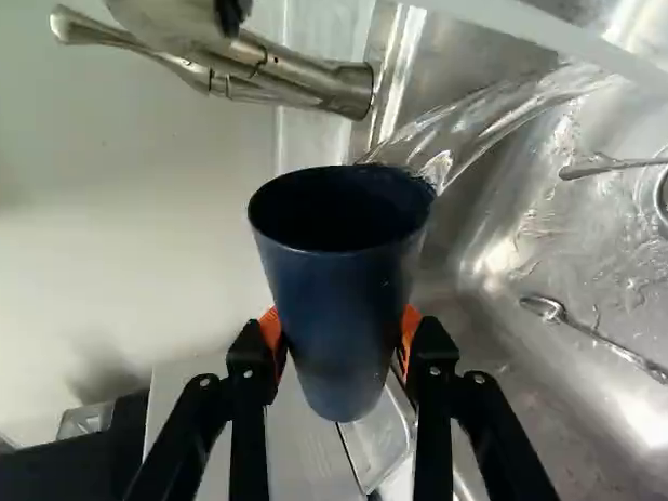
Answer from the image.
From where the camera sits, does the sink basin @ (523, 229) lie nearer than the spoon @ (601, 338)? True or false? false
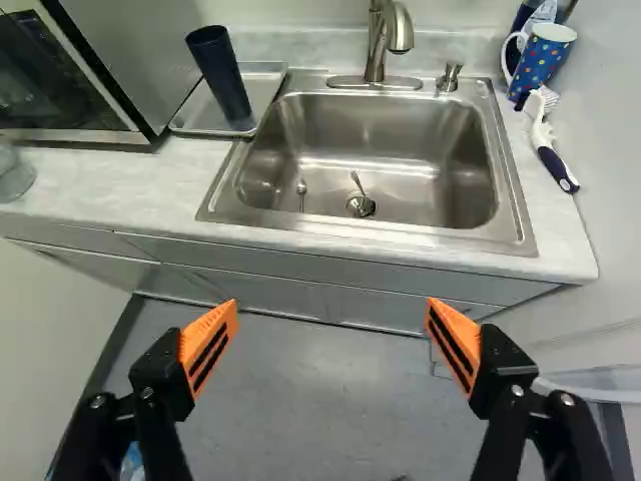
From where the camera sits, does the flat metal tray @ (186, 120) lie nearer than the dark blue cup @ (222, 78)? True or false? false
